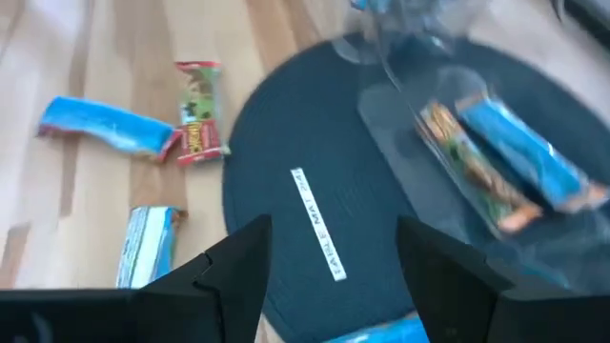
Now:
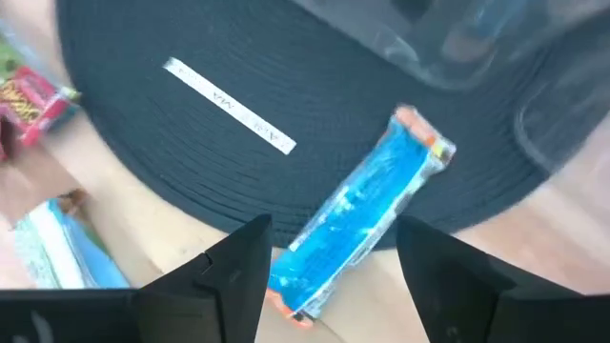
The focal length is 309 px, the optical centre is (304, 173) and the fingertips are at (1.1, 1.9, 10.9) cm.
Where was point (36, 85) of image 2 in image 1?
[210, 133]
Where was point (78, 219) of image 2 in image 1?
[174, 231]
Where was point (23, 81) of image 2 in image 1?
[205, 127]
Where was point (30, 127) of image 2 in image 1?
[188, 155]
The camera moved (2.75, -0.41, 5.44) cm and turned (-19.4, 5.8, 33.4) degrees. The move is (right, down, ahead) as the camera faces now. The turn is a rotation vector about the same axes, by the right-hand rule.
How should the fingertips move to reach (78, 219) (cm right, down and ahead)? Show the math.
In image 1: (174, 231)
Lens distortion: small
Corrected for the turn = (174, 231) rotated by (19.4, -5.8, -33.4) degrees = (169, 202)
Disparity in x = 169 - 78 = 91 px
Pixels from centre = 169 - 304 = -135 px
Depth = (focal length * move right - pixels from centre * move ahead) / disparity = (309 * 2.75 - (-135) * 5.44) / 91 = (849.75 - (-734.4)) / 91 = 1584.15 / 91 = 17.4 cm
Right of the camera ~ -12.9 cm
Down from the camera ~ 2.6 cm
Offset = (right, down, depth) - fingertips = (-12.9, 2.6, 17.4) - (1.1, 1.9, 10.9) = (-14.0, 0.7, 6.5) cm
Between the fingers? no
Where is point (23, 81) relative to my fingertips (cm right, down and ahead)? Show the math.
In image 1: (205, 127)
Lens distortion: small
Corrected for the turn = (205, 127) rotated by (19.4, -5.8, -33.4) degrees = (119, 96)
Disparity in x = 119 - 23 = 96 px
Pixels from centre = 119 - 304 = -185 px
Depth = (focal length * move right - pixels from centre * move ahead) / disparity = (309 * 2.75 - (-185) * 5.44) / 96 = (849.75 - (-1006.4)) / 96 = 1856.15 / 96 = 19.3 cm
Right of the camera ~ -17.8 cm
Down from the camera ~ -5.8 cm
Offset = (right, down, depth) - fingertips = (-17.8, -5.8, 19.3) - (1.1, 1.9, 10.9) = (-18.9, -7.7, 8.4) cm
Between the fingers? no
